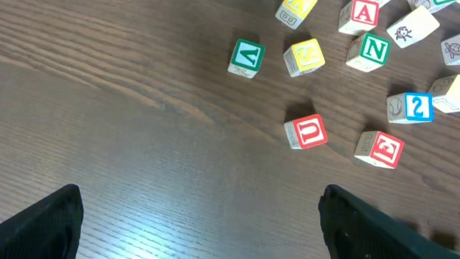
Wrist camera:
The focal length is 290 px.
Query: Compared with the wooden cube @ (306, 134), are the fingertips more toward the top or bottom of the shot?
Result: bottom
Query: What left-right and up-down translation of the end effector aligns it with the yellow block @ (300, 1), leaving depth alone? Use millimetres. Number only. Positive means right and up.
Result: (+112, +33)
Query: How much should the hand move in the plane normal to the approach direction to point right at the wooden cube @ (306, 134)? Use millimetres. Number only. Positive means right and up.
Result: (+110, -86)
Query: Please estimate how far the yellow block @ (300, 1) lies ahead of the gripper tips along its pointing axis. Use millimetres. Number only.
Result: 258
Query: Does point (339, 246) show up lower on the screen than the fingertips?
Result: yes
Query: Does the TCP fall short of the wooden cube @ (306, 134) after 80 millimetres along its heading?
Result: yes
